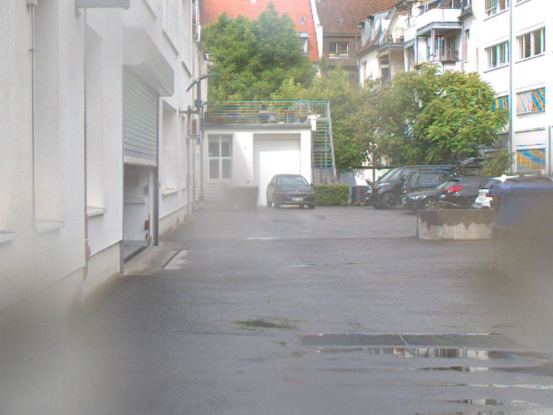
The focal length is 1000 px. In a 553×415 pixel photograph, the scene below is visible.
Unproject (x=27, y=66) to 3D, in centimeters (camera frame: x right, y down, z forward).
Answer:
(-209, -113, 829)

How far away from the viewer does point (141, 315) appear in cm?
1149

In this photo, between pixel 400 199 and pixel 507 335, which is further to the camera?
pixel 400 199

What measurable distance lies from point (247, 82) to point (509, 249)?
65.3m

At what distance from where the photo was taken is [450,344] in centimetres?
982

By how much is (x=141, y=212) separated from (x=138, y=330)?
11.8 meters

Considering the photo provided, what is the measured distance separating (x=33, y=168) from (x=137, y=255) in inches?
436

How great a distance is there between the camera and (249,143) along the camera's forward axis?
5169cm

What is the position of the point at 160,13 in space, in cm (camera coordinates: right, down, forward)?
(-263, -418, 2251)

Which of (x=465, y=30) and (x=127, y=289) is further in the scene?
(x=465, y=30)

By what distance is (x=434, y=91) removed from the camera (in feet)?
194

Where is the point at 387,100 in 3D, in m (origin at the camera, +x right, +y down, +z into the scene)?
(6.33, -5.79, 57.46)

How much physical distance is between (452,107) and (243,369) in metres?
50.8

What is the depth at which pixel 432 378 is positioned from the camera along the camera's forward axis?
823cm

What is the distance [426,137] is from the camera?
188ft

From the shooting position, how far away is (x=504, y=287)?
45.7ft

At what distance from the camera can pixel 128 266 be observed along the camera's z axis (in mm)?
17260

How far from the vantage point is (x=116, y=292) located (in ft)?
44.5

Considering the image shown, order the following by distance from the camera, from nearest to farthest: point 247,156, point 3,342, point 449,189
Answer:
1. point 3,342
2. point 449,189
3. point 247,156

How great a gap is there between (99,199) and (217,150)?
1507 inches

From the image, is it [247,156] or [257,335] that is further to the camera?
[247,156]

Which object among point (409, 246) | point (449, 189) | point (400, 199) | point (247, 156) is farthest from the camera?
point (247, 156)

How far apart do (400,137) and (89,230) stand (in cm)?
4749
